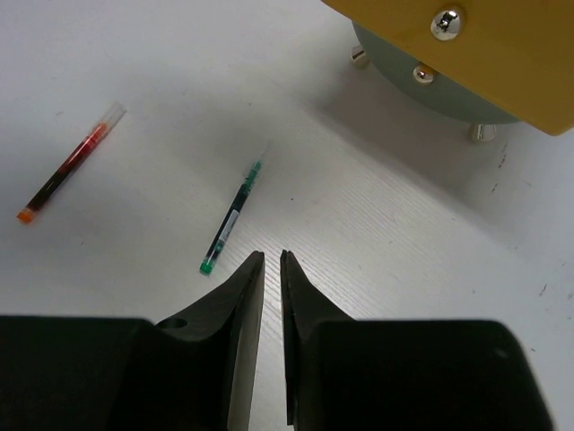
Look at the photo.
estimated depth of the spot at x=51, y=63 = 0.369 meters
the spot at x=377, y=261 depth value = 0.306 meters
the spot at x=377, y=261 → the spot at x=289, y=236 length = 0.080 meters
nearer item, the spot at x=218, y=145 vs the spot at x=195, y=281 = the spot at x=195, y=281
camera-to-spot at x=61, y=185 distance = 0.313 meters
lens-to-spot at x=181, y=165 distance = 0.330 meters
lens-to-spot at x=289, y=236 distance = 0.309 meters
